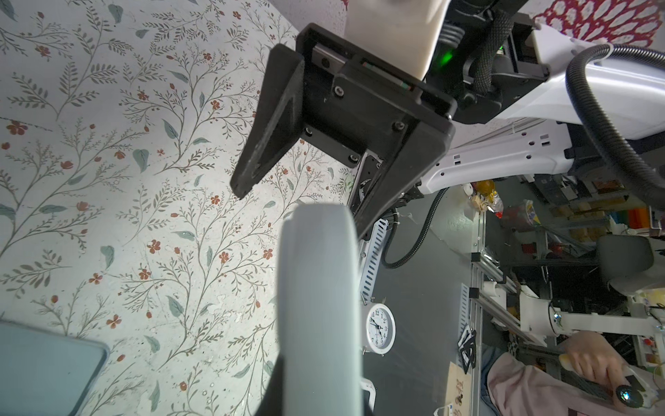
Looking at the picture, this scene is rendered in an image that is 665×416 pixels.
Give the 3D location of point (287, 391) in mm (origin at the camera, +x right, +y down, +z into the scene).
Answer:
(-7, 46, 62)

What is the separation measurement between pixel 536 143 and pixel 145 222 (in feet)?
1.816

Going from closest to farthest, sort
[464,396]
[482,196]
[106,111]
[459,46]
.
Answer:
[459,46]
[106,111]
[464,396]
[482,196]

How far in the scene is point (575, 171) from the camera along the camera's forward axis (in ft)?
0.998

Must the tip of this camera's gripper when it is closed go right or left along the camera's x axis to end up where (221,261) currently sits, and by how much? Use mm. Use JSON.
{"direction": "left", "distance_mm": 143}

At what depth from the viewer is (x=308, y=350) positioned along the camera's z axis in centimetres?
6.5

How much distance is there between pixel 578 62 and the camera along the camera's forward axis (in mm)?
199

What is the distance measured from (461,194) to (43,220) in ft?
3.296

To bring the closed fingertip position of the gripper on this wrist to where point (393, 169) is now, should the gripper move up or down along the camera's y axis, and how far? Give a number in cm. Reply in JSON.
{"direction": "up", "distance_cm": 6.9}

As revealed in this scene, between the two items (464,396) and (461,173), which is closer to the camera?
(461,173)

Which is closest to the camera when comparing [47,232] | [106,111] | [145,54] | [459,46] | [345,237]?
[345,237]

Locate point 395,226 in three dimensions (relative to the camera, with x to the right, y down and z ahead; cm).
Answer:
(20.5, 4.7, 58.1)

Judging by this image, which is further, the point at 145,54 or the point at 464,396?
the point at 464,396

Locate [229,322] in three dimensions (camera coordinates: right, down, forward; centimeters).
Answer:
(-12.6, 16.6, 35.7)

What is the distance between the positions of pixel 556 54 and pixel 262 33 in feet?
1.636

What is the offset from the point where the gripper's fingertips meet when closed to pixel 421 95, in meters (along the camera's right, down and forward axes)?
(0.062, -0.109, 0.036)

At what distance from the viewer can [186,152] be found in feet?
1.234

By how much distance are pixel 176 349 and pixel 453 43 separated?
43.8 centimetres

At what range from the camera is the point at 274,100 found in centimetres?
12.8

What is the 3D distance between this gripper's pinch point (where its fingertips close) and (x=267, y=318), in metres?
0.326

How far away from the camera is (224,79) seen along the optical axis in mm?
437

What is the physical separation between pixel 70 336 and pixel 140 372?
8.7 cm

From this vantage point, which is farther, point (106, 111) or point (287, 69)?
point (106, 111)

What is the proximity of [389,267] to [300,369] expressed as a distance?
1.684 feet

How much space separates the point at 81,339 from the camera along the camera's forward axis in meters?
0.272

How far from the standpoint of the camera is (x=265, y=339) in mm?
378

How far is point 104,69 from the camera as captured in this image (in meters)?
0.342
